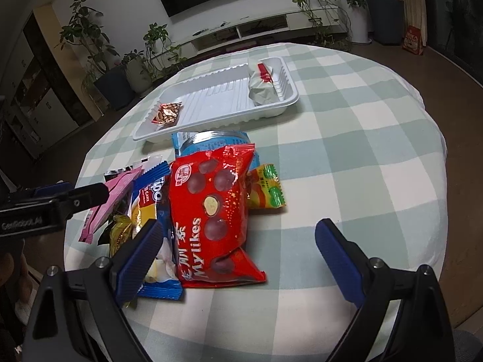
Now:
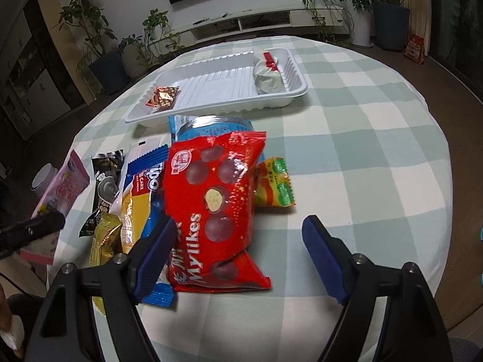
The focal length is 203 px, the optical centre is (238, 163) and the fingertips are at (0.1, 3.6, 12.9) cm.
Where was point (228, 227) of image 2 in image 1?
[224, 228]
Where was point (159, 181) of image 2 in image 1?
[162, 192]
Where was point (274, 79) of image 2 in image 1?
[267, 90]
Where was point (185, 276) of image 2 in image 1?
[190, 272]
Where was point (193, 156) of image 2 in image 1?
[192, 169]
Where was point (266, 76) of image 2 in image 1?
[259, 88]
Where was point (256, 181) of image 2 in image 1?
[249, 187]
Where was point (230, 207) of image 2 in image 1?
[225, 210]
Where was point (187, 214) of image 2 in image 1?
[189, 219]
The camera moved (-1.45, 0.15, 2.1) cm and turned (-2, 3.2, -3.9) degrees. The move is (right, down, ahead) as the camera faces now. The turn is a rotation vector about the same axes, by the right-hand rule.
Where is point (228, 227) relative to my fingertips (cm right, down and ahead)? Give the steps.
Match in image 1: (224, 228)
Lens distortion: small
Corrected for the turn = (224, 228) rotated by (2, -3.2, 3.9) degrees = (209, 219)
Parallax in x = 209 - 228 = -19 px
Pixels from centre = 209 - 238 = -29 px
Depth = (focal length * move right - pixels from centre * move ahead) / parallax = (203 * (-1.45) - (-29) * 2.1) / (-19) = (-294.35 - (-60.9)) / (-19) = -233.45 / (-19) = 12.3 cm
Right of the camera = (x - centre x) * depth / focal length = (228 - 238) * 12.3 / 203 = -0.6 cm
Down from the camera = (y - centre y) * depth / focal length = (227 - 163) * 12.3 / 203 = 3.9 cm
From the fingertips = (right, down, depth) - fingertips = (-0.6, 3.9, 12.3) - (0.1, 3.6, 12.9) = (-0.7, 0.3, -0.6) cm
Between the fingers? yes
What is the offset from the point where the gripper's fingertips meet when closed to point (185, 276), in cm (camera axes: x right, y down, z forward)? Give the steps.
Match in image 1: (190, 272)
Lens distortion: large, but it has little effect on this depth
Corrected for the turn = (190, 272) rotated by (2, -3.2, 3.9) degrees = (172, 261)
Parallax in y = 261 - 276 = -15 px
Pixels from centre = 261 - 163 = 98 px
Depth = (focal length * move down - pixels from centre * move ahead) / parallax = (203 * 0.15 - 98 * 2.1) / (-15) = (30.45 - 205.8) / (-15) = -175.35 / (-15) = 11.7 cm
Right of the camera ~ -3.5 cm
Down from the camera ~ 7.5 cm
From the fingertips = (right, down, depth) - fingertips = (-3.5, 7.5, 11.7) - (0.1, 3.6, 12.9) = (-3.6, 3.9, -1.2) cm
Between the fingers? no
